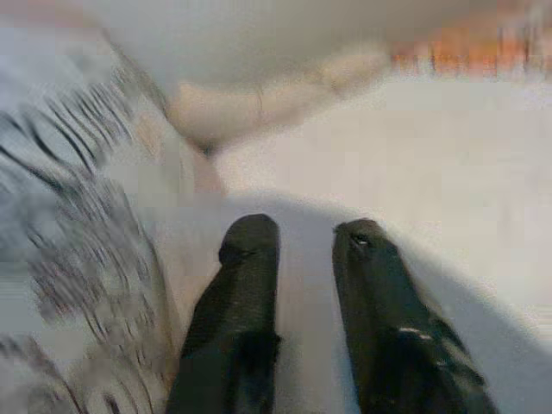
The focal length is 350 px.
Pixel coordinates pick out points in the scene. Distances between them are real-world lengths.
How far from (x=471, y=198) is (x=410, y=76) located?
0.61 meters

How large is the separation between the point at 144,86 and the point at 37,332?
80.2 cm

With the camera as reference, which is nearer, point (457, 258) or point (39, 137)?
point (39, 137)

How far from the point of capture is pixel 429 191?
0.55m

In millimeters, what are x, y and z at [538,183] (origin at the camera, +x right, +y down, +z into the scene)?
(356, -32, 477)

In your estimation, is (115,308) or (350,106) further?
(350,106)

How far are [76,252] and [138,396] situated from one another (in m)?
0.08

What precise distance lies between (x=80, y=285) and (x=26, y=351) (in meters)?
0.05

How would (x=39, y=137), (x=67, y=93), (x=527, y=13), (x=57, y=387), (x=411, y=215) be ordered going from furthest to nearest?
(x=527, y=13) > (x=411, y=215) > (x=67, y=93) > (x=39, y=137) > (x=57, y=387)

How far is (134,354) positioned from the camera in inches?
7.34

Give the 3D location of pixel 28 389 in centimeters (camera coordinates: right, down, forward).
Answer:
(-8.9, 6.5, 12.4)

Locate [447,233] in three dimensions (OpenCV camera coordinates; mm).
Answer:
(223, 36, 464)

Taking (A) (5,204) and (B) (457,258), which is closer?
(A) (5,204)

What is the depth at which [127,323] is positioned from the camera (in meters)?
0.20

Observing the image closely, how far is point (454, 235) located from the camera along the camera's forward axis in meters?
0.46

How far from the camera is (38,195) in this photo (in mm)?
193

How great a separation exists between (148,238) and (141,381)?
14.0 cm

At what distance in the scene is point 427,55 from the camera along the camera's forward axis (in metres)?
1.05

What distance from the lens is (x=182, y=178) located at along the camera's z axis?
0.55m

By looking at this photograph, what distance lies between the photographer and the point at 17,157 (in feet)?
0.65

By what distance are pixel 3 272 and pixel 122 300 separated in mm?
71

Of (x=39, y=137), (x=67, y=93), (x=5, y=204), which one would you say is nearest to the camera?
(x=5, y=204)

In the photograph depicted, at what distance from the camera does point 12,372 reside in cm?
12.2
